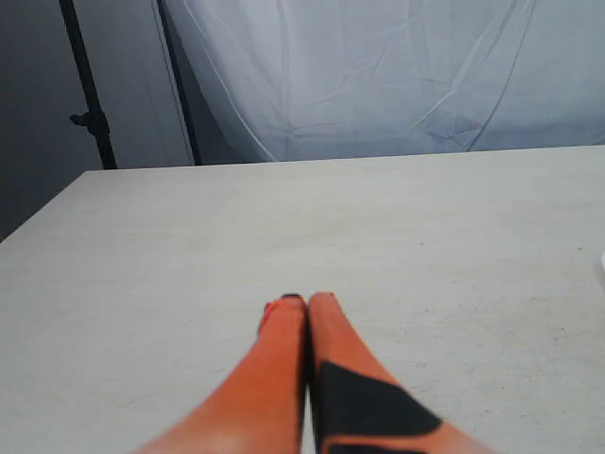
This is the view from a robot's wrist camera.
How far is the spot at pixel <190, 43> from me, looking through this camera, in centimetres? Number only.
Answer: 74.5
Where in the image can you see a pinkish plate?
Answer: not in view
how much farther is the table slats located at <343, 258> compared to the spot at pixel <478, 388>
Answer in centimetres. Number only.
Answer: not visible
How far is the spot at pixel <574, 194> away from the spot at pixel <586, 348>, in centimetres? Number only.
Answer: 27.2
